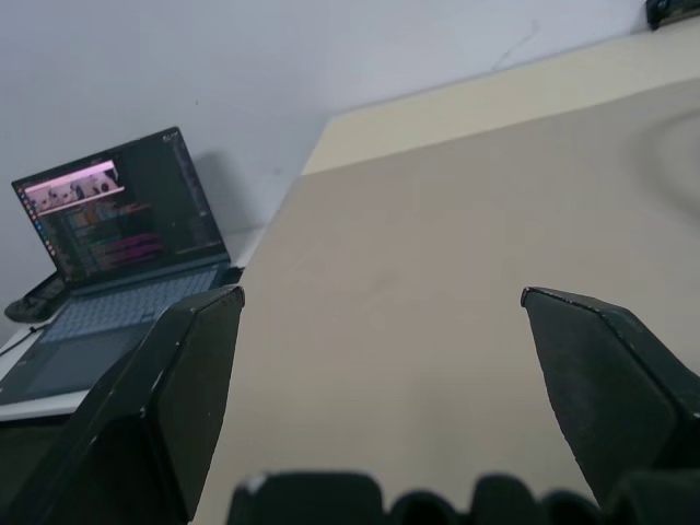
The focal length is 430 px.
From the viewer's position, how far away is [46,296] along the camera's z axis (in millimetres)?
815

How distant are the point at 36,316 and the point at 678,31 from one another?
1.102 m

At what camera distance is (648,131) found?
35.9 centimetres

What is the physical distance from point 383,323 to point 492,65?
1.745ft

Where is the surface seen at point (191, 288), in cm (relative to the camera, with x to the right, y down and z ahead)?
(-26.0, 3.7, 69.6)

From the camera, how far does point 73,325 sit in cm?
73.9

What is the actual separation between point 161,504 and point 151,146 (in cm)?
72.7

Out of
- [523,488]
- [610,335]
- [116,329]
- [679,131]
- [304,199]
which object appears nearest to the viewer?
[523,488]

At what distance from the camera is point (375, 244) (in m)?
0.359

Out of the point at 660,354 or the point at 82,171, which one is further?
the point at 82,171

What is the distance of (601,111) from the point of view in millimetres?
425

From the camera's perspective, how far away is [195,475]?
72 millimetres

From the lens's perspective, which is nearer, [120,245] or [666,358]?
[666,358]

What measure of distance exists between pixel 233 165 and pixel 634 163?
63.2 centimetres

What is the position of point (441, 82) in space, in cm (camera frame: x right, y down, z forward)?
(13.8, -28.4, 66.2)

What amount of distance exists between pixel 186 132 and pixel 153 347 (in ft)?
2.544

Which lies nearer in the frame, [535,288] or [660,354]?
[660,354]

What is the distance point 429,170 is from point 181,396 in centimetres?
41.0

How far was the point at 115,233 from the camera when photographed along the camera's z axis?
75.0cm

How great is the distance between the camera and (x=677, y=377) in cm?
6.2

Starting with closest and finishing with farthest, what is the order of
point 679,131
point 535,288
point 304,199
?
point 535,288 < point 679,131 < point 304,199

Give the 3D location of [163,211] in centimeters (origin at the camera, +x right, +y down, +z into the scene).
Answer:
(-31.8, -9.1, 72.1)

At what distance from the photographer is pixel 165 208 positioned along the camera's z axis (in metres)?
0.719
